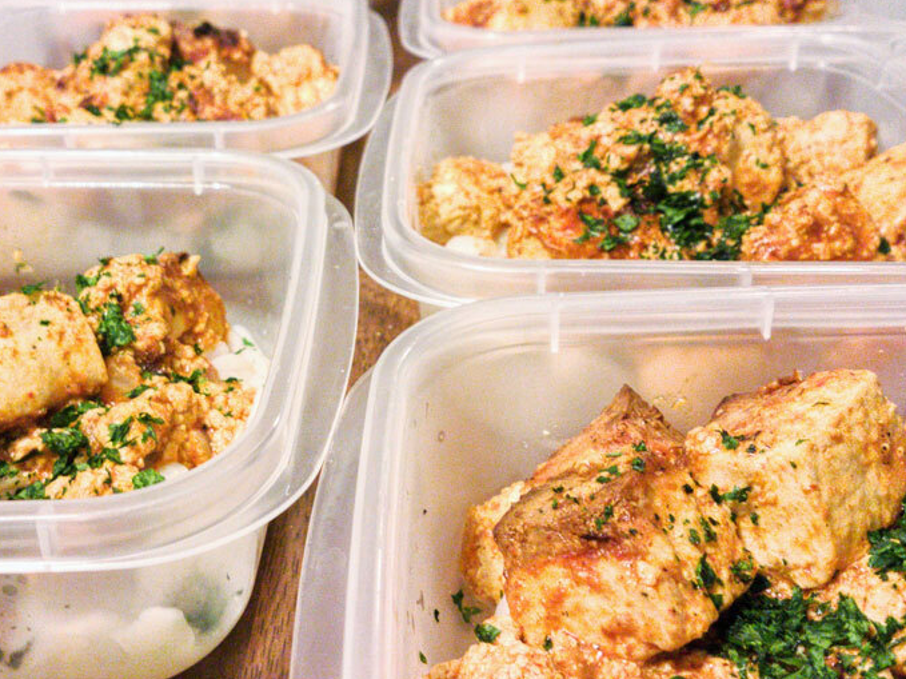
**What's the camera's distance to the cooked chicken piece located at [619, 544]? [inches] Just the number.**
8.2

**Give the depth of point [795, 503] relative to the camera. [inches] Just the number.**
8.4

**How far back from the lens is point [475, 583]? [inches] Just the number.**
9.0

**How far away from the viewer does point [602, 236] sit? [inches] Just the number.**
10.9

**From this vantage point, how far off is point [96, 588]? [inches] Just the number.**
8.3

